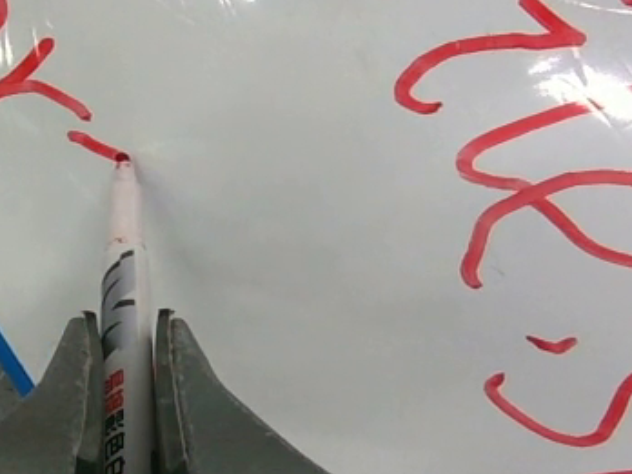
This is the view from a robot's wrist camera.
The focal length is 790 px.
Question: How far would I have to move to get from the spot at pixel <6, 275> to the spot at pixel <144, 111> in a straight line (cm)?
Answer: 6.3cm.

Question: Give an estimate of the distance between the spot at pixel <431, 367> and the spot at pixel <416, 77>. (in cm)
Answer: 7.3cm.

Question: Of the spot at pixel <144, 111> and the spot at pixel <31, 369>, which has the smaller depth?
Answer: The spot at pixel <144, 111>.

